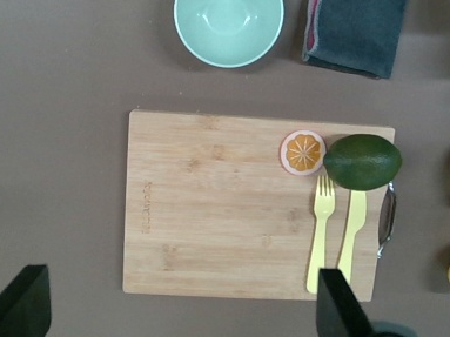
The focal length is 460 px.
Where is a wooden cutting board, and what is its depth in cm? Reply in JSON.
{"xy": [250, 203], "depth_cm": 57.4}
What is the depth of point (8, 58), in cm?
54.7
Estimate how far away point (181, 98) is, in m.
0.563
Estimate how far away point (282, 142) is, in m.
0.562
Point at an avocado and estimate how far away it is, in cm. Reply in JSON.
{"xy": [364, 162], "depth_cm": 50.9}
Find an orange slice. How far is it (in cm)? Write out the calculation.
Pixel: (302, 152)
Opposite edges: (302, 129), (302, 175)
Apparent span = 175 - 129 = 46 px
Real span ≈ 5.8 cm
Depth = focal length * real span / apparent span = 460 * 5.8 / 46 = 58.0 cm
